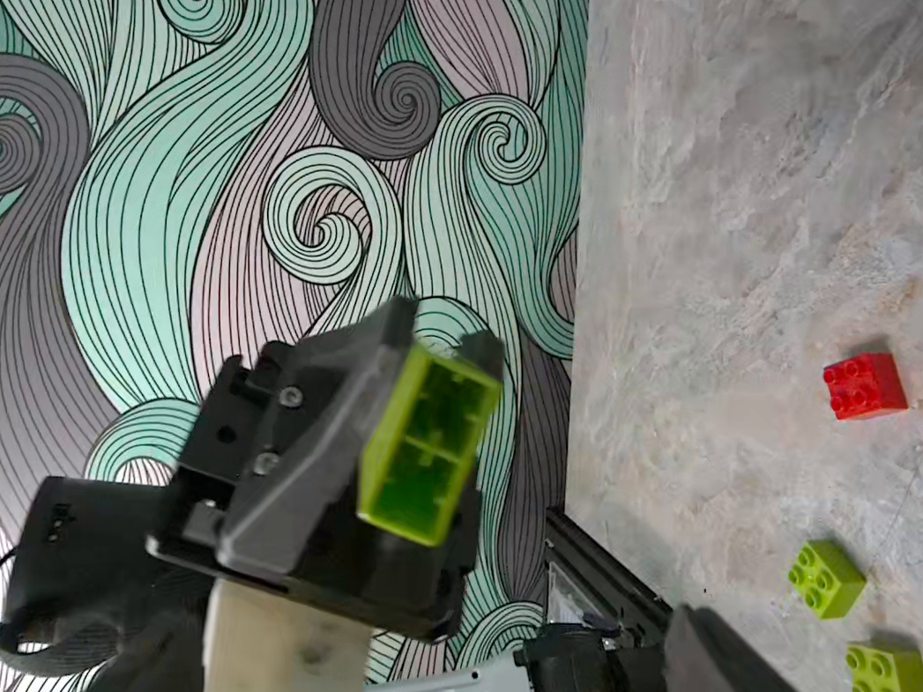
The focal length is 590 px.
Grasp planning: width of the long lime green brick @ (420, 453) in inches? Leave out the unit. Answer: 0.9
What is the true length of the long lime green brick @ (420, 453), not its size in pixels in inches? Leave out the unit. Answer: 1.5
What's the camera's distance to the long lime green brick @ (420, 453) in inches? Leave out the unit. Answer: 5.0
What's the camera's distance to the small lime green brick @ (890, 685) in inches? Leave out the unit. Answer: 13.0
